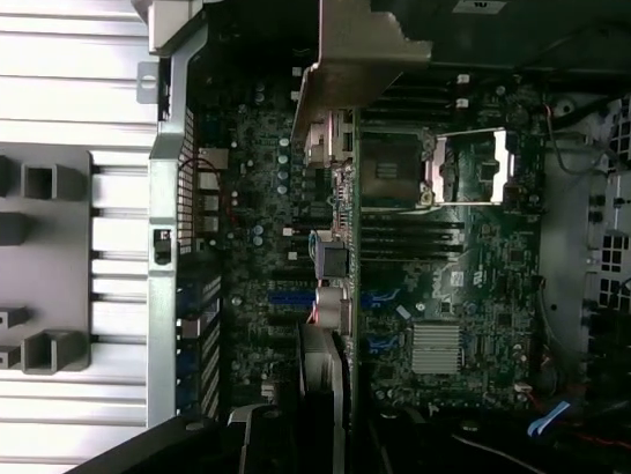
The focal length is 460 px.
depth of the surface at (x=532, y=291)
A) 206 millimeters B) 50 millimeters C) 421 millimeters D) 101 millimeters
C
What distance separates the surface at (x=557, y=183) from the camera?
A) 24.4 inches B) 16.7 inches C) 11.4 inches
B
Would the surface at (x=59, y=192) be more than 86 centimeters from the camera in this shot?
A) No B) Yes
A
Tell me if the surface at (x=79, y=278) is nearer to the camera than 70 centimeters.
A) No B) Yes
B
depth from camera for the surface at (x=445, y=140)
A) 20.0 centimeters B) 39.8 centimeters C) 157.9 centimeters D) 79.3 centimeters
B
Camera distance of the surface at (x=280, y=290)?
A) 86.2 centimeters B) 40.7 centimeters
B
